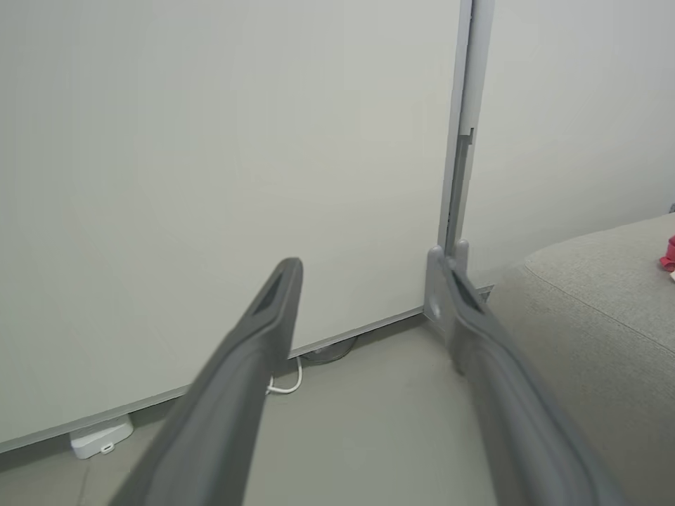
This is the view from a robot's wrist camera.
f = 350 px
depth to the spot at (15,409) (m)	0.58
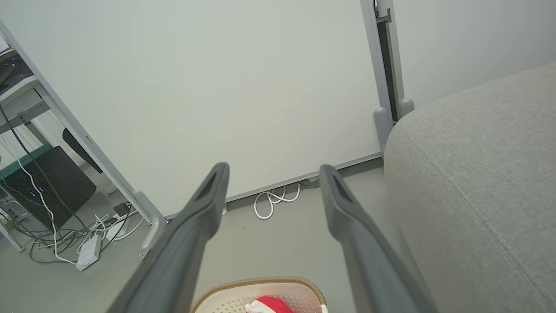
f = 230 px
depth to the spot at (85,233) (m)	1.31
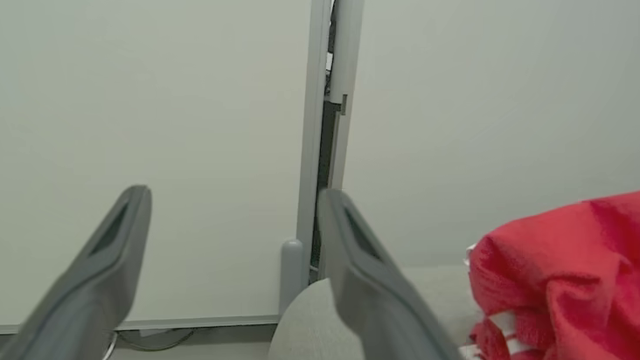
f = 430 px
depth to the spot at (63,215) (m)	0.65
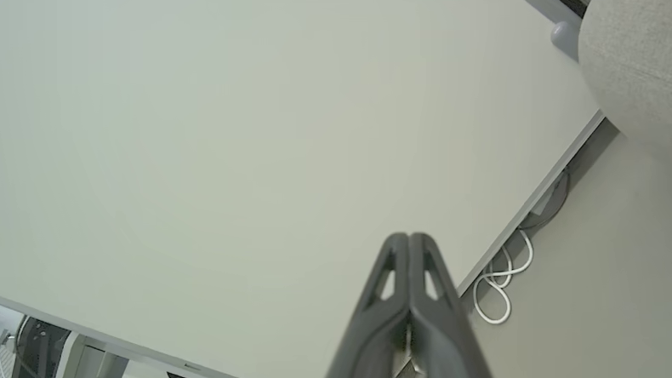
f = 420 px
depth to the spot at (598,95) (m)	0.37
